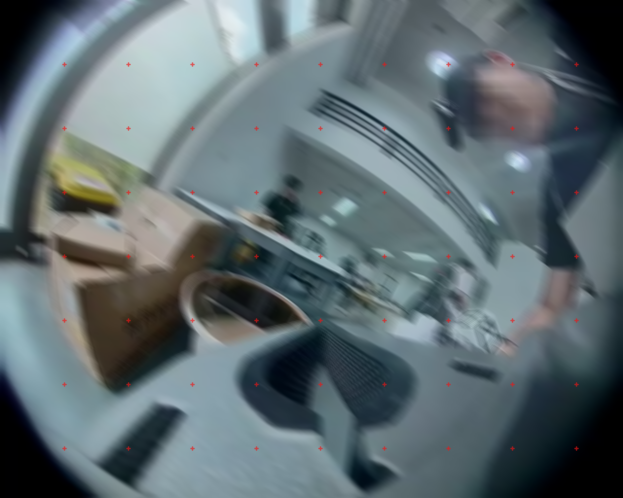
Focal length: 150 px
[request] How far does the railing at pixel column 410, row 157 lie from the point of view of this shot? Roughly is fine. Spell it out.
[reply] Eight feet.
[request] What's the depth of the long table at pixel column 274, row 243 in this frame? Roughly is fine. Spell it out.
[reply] Three feet.
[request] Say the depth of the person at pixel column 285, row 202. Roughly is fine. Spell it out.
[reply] Seven feet.
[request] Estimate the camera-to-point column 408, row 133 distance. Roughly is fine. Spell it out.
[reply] Eight feet.
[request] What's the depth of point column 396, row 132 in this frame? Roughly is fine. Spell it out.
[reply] Eight feet.
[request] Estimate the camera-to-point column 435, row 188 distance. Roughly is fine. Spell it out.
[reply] Eight feet.
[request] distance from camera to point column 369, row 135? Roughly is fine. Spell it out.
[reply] Eight feet.
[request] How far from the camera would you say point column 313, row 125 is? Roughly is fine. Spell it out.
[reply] Seven feet.
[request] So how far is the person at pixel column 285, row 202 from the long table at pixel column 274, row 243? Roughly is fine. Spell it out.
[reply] Four feet.
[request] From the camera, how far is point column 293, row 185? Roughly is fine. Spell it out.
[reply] Six feet.
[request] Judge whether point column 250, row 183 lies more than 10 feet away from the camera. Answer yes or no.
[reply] No.
